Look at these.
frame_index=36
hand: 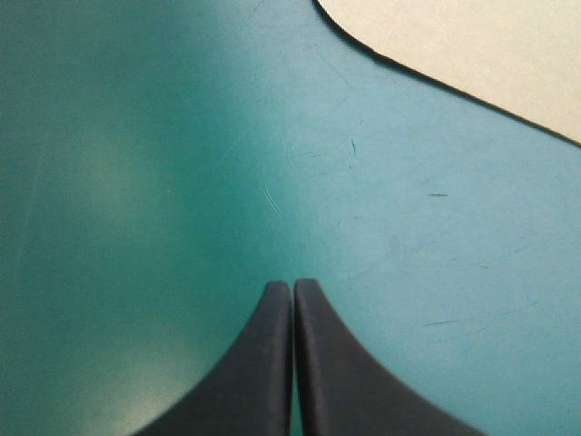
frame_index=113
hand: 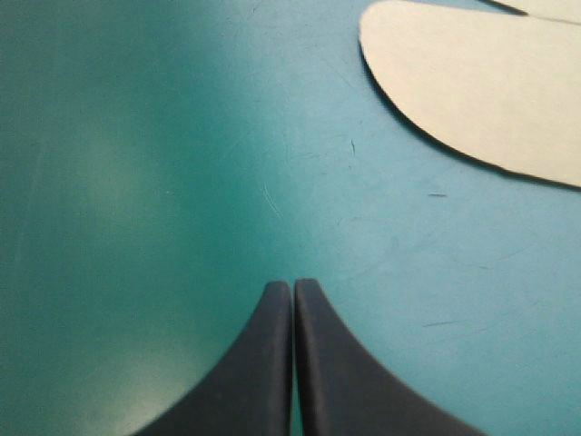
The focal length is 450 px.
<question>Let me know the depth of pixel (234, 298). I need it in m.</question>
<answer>0.232</answer>
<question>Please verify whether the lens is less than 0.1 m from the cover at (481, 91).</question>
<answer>No.</answer>
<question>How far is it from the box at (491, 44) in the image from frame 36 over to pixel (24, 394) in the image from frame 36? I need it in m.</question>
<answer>0.315</answer>
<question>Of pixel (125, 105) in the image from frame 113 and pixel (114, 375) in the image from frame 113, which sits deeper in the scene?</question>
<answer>pixel (125, 105) in the image from frame 113</answer>
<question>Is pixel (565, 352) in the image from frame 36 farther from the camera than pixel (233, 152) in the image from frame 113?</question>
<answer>No.</answer>
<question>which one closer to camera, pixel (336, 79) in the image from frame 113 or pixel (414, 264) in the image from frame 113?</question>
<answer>pixel (414, 264) in the image from frame 113</answer>
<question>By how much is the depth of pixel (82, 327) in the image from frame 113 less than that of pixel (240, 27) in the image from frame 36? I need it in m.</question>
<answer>0.053</answer>
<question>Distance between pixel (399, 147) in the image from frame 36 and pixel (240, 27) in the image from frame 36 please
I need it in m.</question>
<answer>0.130</answer>
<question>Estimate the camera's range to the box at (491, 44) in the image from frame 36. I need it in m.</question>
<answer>0.262</answer>
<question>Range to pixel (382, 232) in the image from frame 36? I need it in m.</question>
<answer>0.235</answer>
